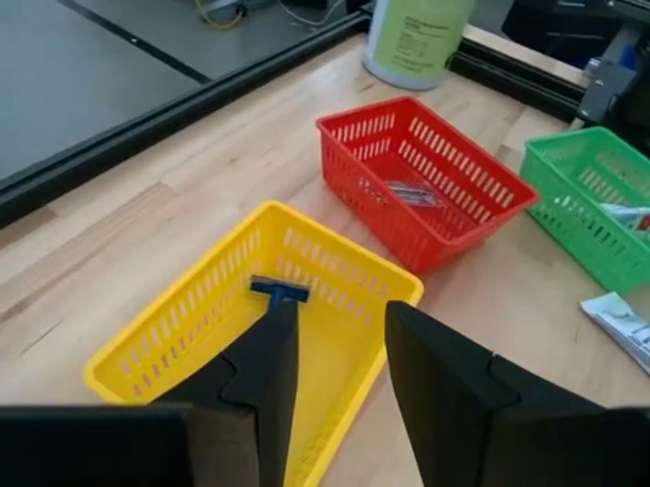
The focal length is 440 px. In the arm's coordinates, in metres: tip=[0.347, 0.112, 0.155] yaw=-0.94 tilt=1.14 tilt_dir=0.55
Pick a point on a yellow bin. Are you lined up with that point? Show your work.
Yellow bin: pixel (280, 248)
Spot straight below the gripper: below the picture
Offset right in the picture ≈ -0.005 m
Offset up in the picture ≈ 0.145 m
Picture right, in the arm's axes = (cos(yaw), sin(yaw)) = (cos(-0.94), sin(-0.94)) = (0.590, -0.808)
Picture up, in the arm's axes = (-sin(yaw), cos(yaw)) = (0.808, 0.590)
Move = offset right × picture right + offset up × picture up = -0.005 × (0.590, -0.808) + 0.145 × (0.808, 0.590) = (0.114, 0.090) m
New position = tip + move = (0.347, 0.112) + (0.114, 0.090) = (0.461, 0.202) m
Length of the move = √(0.114² + 0.090²) = 0.145 m
Lined up (within 0.02 m)? 0.145 ≥ 0.02, so no
